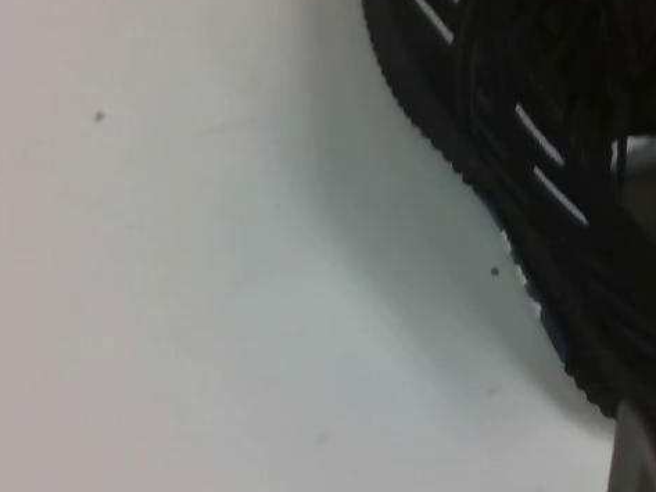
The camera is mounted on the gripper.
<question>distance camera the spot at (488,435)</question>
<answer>I'd estimate 319 mm.</answer>
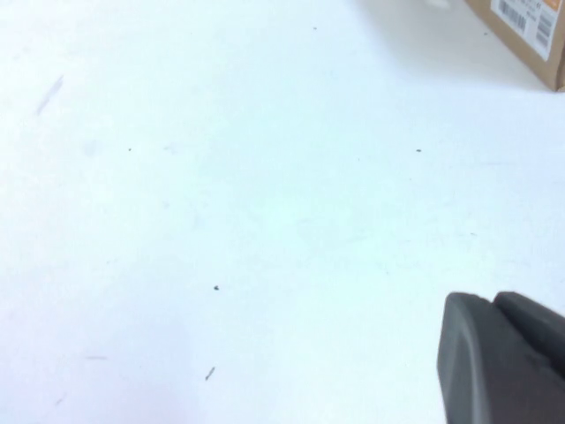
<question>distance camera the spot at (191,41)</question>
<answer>I'd estimate 518 mm.</answer>
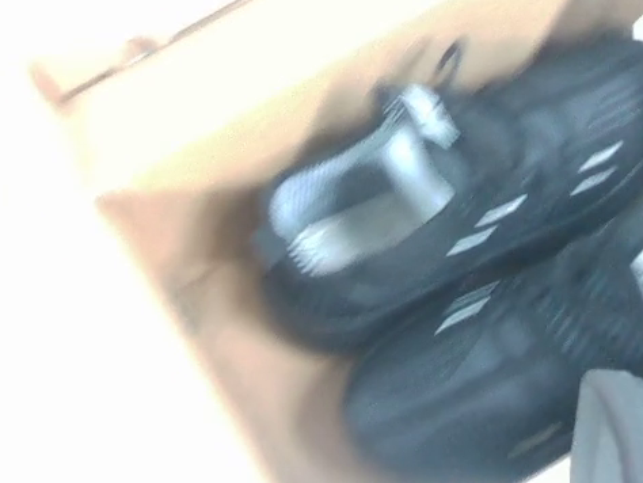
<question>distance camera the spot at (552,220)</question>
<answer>I'd estimate 430 mm.</answer>
